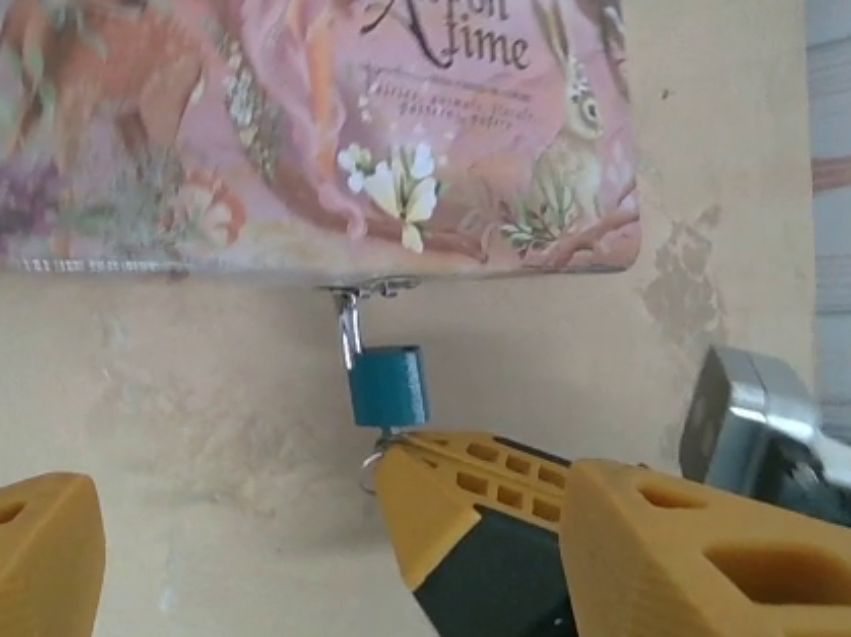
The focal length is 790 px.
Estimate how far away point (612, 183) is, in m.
0.290
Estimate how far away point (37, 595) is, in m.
0.076
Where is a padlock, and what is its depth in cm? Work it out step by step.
Location: (388, 386)
Edges: (346, 366), (422, 352)
Size in pixels = √((422 − 346)² + (366 − 352)²) = 77 px
Physical size ≈ 2.6 cm
Distance = focal length × physical size ÷ size in pixels = 790 × 2.6 ÷ 77 = 26.7 cm
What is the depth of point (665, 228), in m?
0.475
